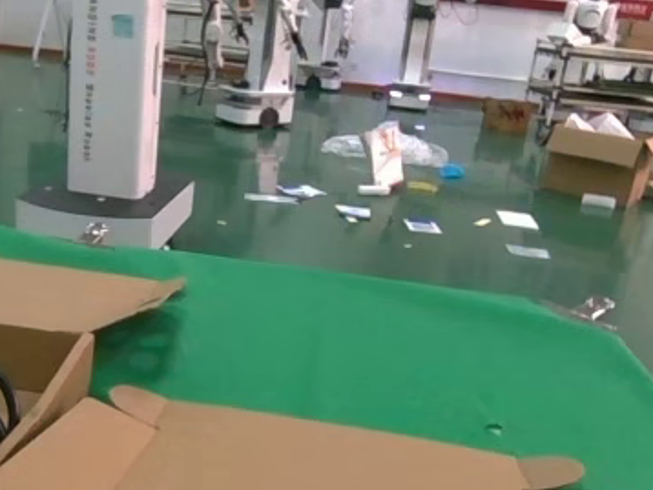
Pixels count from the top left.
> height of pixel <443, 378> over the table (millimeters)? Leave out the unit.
0
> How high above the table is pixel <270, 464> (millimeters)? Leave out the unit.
17
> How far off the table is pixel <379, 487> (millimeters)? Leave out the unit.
18
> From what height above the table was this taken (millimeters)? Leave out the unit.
277
